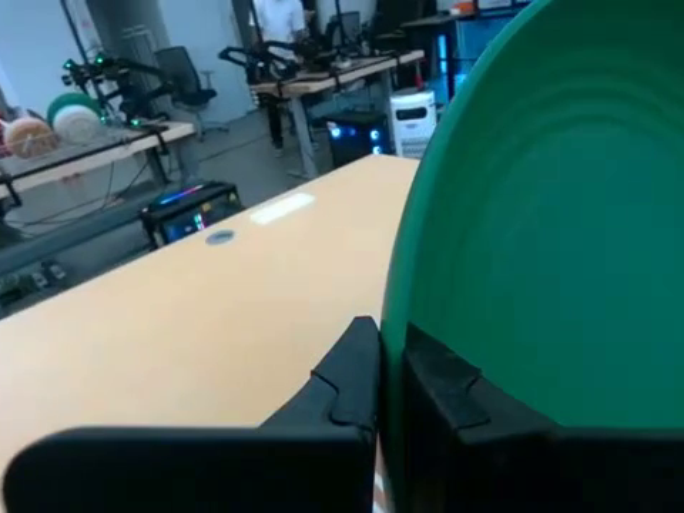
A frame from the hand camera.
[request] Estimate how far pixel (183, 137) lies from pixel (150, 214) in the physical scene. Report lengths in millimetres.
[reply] 486 millimetres.
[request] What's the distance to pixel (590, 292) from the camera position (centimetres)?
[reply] 15.3 centimetres.
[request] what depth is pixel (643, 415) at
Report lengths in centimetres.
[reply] 15.7 centimetres.
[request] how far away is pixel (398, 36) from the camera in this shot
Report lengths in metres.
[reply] 4.076 metres.
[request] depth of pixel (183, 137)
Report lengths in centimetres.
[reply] 248.1 centimetres.
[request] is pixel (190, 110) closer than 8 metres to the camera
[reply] Yes.
